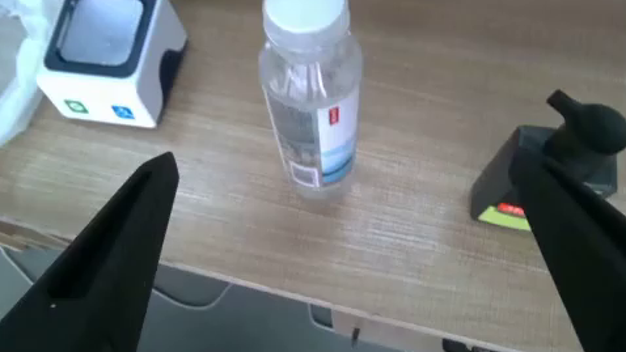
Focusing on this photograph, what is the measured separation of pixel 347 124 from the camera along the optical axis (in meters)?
0.25

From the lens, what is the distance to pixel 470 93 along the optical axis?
400 mm

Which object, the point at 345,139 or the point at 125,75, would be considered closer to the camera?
the point at 345,139

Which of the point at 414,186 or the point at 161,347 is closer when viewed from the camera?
the point at 414,186

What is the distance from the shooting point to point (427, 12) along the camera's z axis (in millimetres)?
444

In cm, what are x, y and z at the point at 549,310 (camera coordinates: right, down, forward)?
(17.7, 10.1, 31.8)

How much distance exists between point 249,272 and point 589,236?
28.2cm

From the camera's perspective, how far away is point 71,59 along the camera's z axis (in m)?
0.36

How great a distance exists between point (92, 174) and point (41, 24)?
0.15 metres

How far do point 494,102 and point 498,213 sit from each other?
131 millimetres

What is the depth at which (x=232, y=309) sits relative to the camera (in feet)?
3.43

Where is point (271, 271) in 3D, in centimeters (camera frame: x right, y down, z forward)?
(-3.3, 7.6, 33.8)

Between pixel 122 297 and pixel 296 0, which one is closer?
pixel 122 297

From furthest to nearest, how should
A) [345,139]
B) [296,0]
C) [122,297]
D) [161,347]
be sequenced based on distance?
[161,347] → [345,139] → [296,0] → [122,297]

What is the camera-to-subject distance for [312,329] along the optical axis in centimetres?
102.6

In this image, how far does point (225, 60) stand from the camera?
42.5 centimetres

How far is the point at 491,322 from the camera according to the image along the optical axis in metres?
0.32

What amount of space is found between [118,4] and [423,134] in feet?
0.96

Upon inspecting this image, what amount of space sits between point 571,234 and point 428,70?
34.7 cm

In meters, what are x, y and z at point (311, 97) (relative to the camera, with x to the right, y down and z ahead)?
(-0.001, -0.039, 0.214)

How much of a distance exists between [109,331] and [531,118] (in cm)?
39.8

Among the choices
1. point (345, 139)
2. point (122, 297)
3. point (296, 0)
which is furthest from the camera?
point (345, 139)

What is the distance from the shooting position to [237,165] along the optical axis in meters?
0.38
